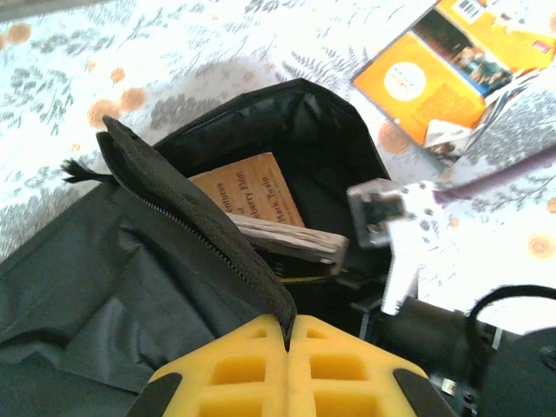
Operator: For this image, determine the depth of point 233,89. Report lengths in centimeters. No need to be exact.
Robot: Maybe 43 centimetres.
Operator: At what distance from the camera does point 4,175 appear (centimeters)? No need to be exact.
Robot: It's about 41 centimetres away.
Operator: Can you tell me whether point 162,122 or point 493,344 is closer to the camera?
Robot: The nearer one is point 493,344.
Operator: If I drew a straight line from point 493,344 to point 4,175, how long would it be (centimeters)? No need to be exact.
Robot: I get 51 centimetres.
